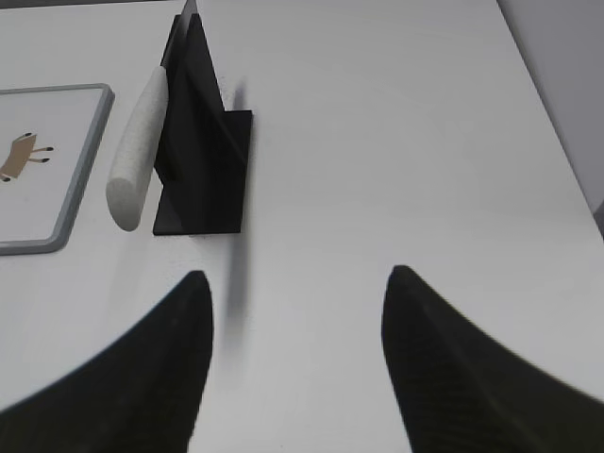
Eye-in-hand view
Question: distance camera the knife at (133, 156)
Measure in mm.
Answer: ~265 mm

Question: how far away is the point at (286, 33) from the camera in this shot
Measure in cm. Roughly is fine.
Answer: ~57 cm

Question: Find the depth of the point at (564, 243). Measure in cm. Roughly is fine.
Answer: ~38 cm

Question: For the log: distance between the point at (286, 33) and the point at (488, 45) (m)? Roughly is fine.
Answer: ~0.24 m

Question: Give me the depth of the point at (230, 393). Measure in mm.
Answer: ~326 mm

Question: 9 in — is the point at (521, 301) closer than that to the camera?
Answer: No

